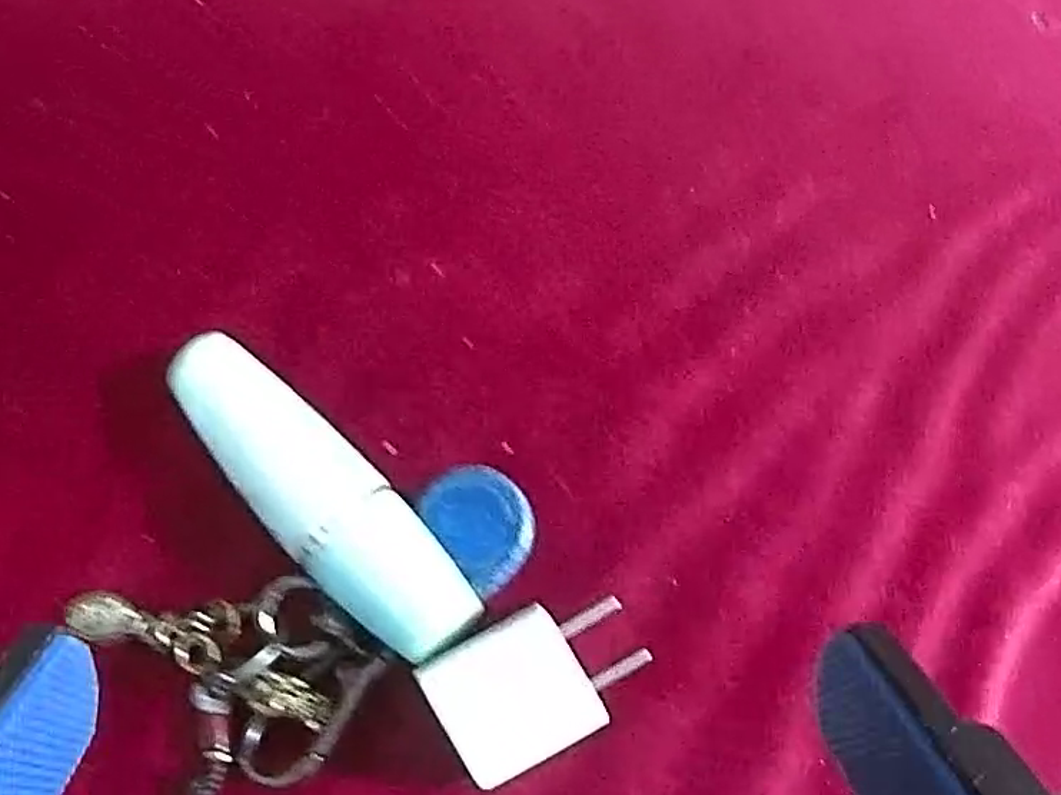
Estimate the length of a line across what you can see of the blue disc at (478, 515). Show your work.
Real size ≈ 2.7 cm
Edges: (446, 473), (519, 568)
Size in pixels = √((519 - 446)² + (568 - 473)²) = 120 px
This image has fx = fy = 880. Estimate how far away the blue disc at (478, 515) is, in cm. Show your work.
Distance from the camera = focal length × real size / size in pixels = 880 × 2.7 / 120 = 19.8 cm
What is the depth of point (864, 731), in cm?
9.2
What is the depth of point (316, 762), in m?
0.169
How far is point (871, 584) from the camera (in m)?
0.193
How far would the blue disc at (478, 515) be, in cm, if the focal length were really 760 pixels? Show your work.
Distance from the camera = focal length × real size / size in pixels = 760 × 2.7 / 120 = 17.1 cm
